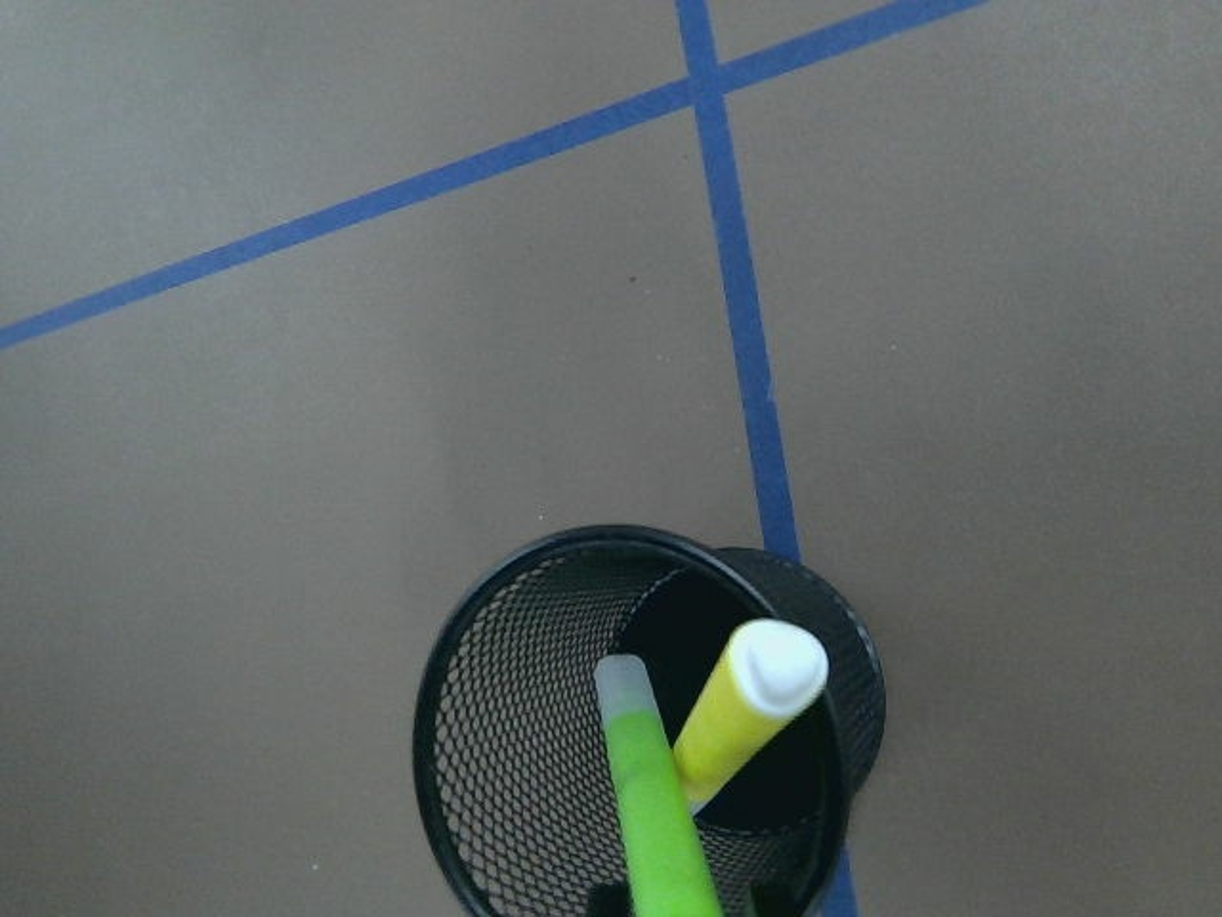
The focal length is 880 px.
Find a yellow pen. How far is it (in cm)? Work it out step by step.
Pixel: (749, 709)
Endpoints: (710, 676), (772, 738)
Span in the image = sqrt((772 - 710)^2 + (738 - 676)^2) = 88 px
True span ≈ 1.3 cm
Distance = focal length * true span / span in the image = 880 * 1.3 / 88 = 13.0 cm
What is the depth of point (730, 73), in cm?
28.0
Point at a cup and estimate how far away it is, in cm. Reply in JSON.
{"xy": [489, 765], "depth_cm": 21.0}
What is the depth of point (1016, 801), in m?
0.228
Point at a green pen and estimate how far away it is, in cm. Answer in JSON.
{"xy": [657, 812], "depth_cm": 16.4}
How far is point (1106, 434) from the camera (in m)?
0.229
